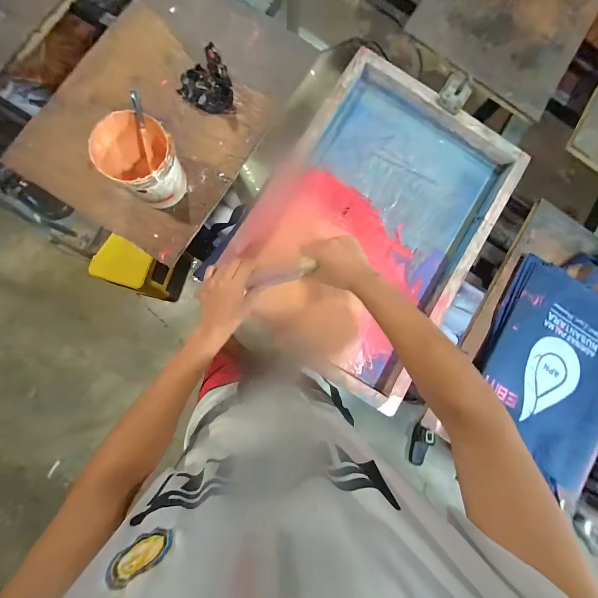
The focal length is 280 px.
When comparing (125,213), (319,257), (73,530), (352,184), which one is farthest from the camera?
(352,184)

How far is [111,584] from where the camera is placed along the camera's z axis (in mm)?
187

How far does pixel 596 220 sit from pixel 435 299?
0.579 metres

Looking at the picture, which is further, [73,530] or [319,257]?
[319,257]

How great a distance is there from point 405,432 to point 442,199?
51.7 cm

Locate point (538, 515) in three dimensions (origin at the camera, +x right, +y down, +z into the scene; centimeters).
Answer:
(21.8, 19.7, 25.1)

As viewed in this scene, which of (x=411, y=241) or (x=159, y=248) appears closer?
(x=159, y=248)

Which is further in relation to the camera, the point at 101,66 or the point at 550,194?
the point at 550,194

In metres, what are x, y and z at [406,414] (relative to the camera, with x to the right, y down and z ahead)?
(0.208, 0.225, 0.537)

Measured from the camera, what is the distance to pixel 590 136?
2.256ft

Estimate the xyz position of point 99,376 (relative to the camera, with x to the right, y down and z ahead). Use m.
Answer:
(-1.039, 0.404, 1.436)

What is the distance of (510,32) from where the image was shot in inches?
27.42

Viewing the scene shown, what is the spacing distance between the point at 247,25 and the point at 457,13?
53.1 centimetres

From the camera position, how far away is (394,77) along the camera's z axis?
24.91 inches

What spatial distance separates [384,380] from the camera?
575 millimetres

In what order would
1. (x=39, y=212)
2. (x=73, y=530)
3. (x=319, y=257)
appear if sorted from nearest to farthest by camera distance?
1. (x=73, y=530)
2. (x=319, y=257)
3. (x=39, y=212)

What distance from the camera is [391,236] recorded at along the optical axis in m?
0.616

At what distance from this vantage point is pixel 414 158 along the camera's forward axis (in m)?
0.636

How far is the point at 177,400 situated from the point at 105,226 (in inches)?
16.28

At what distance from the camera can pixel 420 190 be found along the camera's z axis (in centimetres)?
63.8

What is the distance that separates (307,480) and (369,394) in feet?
1.002

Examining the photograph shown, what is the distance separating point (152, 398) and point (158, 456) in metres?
0.074

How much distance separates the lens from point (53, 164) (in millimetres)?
567
